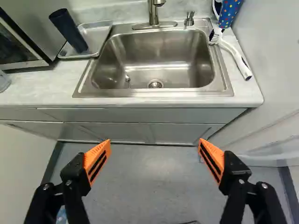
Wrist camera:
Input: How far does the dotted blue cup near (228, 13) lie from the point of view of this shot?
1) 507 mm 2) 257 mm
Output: 1
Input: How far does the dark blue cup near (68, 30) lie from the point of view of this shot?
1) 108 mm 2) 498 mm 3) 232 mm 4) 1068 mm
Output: 2
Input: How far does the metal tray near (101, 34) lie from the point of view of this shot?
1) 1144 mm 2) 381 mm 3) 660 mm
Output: 3
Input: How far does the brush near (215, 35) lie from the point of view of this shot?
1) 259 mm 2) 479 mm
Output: 2
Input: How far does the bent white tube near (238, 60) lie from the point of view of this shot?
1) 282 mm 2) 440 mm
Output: 2
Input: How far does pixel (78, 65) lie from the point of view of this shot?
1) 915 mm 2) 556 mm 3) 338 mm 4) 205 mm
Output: 2
